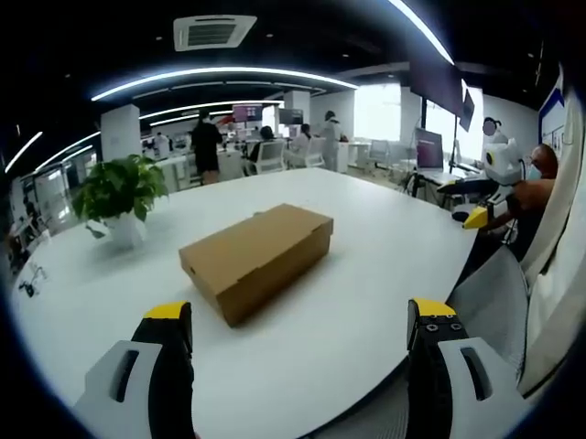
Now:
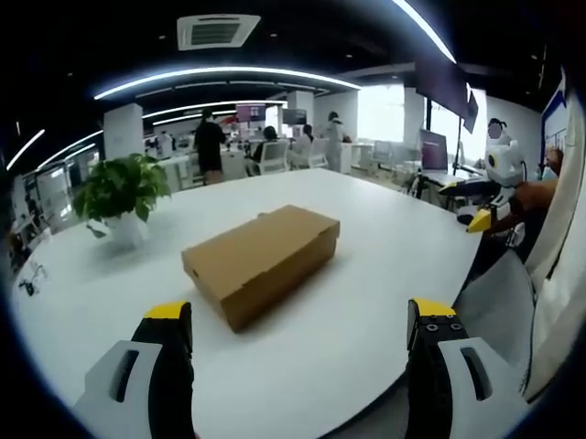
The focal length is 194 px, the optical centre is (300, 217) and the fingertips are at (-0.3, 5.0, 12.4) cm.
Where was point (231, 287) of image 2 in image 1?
[226, 282]
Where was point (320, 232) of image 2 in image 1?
[313, 229]
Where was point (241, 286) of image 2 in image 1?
[236, 281]
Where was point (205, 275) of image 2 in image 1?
[202, 272]
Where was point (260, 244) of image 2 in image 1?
[255, 241]
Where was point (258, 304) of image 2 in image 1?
[253, 299]
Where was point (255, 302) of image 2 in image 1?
[251, 297]
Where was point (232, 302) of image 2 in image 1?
[227, 297]
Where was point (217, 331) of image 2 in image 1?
[214, 326]
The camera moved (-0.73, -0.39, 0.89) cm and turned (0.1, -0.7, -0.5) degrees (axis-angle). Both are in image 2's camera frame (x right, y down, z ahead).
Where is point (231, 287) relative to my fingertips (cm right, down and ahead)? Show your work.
Same point in image 1: (226, 282)
Lens distortion: small
Corrected for the turn = (226, 282) rotated by (-0.1, 0.7, 0.5) degrees = (228, 281)
Parallax in y = 281 - 287 = -6 px, too small to triangulate
Depth by eye ≈ 24.3 cm
Right of the camera ≈ -9.5 cm
Down from the camera ≈ 9.6 cm
From the fingertips = (right, down, depth) - fingertips = (-9.5, 9.6, 24.3) - (-0.3, 5.0, 12.4) = (-9.2, 4.6, 11.9) cm
If I closed now, would that point be between the fingertips? no
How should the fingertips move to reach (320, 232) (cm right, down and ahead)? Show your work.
Same point in image 1: (313, 229)
Lens distortion: small
Corrected for the turn = (313, 229) rotated by (-0.1, 0.7, 0.5) degrees = (315, 229)
Parallax in x = 315 - 320 = -5 px, too small to triangulate
Depth by eye ≈ 38.0 cm
Right of the camera ≈ 4.1 cm
Down from the camera ≈ 2.9 cm
From the fingertips = (right, down, depth) - fingertips = (4.1, 2.9, 38.0) - (-0.3, 5.0, 12.4) = (4.4, -2.1, 25.6) cm
If I closed now, would that point be between the fingertips? no
